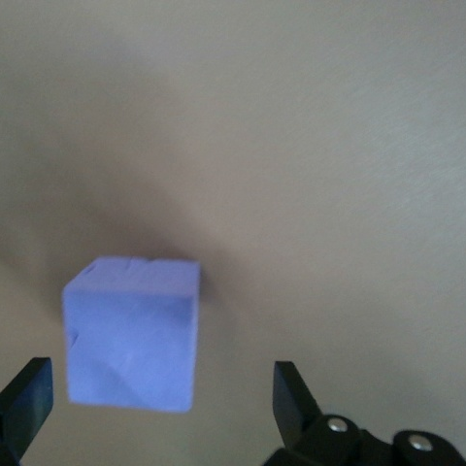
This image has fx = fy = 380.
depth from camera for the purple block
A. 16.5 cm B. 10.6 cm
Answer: A.
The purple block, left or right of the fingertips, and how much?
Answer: 1.5 cm left
